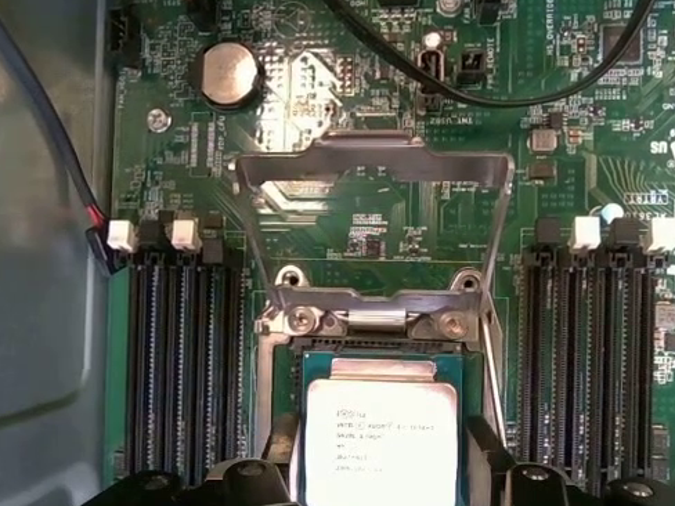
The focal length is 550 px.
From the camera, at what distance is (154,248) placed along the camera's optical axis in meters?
0.167

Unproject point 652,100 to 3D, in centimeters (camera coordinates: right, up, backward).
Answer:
(9.6, 4.7, -16.8)

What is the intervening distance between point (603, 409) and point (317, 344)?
8.9cm

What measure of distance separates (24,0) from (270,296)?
0.103m

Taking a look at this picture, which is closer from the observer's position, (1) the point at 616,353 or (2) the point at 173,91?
(1) the point at 616,353

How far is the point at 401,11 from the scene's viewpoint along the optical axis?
18.0cm

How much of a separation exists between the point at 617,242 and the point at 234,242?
0.115 meters

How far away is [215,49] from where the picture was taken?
18.2cm

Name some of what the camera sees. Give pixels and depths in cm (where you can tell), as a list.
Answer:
- board (450, 80)
- cpu (379, 459): 14.8 cm
- metal-framed socket (374, 317): 16.6 cm
- green motherboard (310, 86): 18.2 cm

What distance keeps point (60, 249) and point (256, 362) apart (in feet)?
0.227

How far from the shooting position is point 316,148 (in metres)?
0.116

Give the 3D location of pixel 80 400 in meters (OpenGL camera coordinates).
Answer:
(-0.083, -0.048, -0.172)

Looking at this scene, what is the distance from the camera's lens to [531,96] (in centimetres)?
17.3

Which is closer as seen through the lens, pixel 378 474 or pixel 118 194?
pixel 378 474

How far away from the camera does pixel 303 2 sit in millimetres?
184

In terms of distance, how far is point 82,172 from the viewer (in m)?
0.174

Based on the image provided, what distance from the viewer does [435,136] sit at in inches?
6.91
